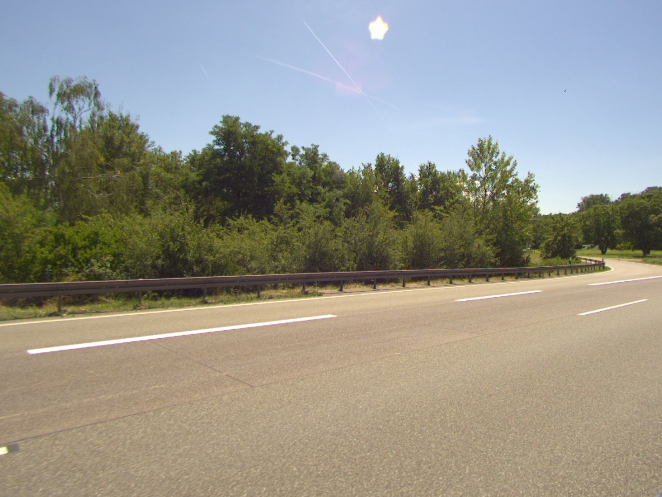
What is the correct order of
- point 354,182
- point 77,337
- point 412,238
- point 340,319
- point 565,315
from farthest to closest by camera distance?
point 354,182, point 412,238, point 565,315, point 340,319, point 77,337

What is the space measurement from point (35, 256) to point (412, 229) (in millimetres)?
17661

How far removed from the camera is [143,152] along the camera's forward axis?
3534 cm

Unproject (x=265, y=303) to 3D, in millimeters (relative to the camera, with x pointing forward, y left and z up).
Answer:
(13228, 1951, -1552)

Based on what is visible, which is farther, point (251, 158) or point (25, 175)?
point (251, 158)

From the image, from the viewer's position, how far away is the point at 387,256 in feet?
72.9

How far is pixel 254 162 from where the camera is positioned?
36.8 metres

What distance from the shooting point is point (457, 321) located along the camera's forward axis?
970 cm

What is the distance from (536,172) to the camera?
73291mm

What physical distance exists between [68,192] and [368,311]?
2285 centimetres

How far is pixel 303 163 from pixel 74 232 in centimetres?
3144

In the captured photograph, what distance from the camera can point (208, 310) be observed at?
1162 cm

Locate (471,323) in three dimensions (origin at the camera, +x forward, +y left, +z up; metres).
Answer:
(9.48, -2.96, -1.52)

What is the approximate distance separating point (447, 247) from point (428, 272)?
232 inches

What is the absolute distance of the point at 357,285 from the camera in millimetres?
19190

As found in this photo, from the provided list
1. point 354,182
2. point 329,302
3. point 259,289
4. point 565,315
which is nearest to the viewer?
point 565,315

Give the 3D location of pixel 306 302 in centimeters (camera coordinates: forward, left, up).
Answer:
(1326, 73, -154)

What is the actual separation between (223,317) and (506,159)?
28.7 meters

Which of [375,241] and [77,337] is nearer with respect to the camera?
[77,337]

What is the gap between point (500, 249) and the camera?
3066 centimetres

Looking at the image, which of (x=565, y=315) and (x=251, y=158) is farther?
(x=251, y=158)

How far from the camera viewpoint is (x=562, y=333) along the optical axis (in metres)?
8.31

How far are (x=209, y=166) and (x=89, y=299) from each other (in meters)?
24.9
